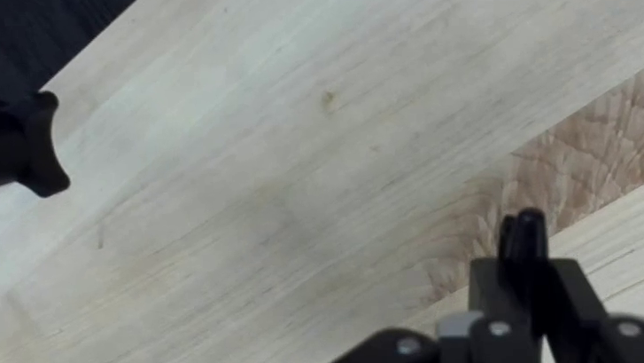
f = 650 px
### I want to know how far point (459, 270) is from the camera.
299 mm.

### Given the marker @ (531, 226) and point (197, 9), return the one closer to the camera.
The marker @ (531, 226).

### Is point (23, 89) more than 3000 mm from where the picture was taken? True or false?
False.

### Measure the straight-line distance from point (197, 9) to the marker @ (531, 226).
204 mm.

